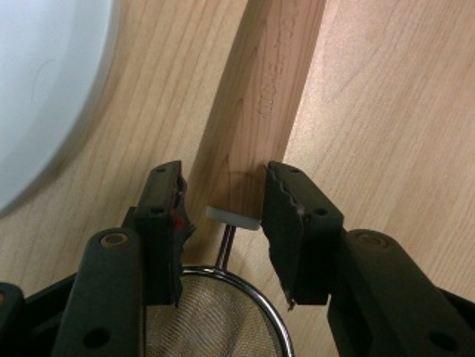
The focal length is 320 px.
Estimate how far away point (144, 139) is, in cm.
12.7
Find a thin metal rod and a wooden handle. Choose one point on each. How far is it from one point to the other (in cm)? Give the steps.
Thin metal rod: pixel (230, 229), depth ≈ 10.5 cm
Wooden handle: pixel (259, 127), depth ≈ 11.3 cm
Gap in the image plane ≈ 3.6 cm
Depth gap = 11.3 − 10.5 = 0.8 cm
Total distance = √(gap in the image plane² + depth gap²) = √(3.6² + 0.8²) = 3.7 cm
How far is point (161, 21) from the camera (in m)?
0.122
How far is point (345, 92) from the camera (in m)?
0.131
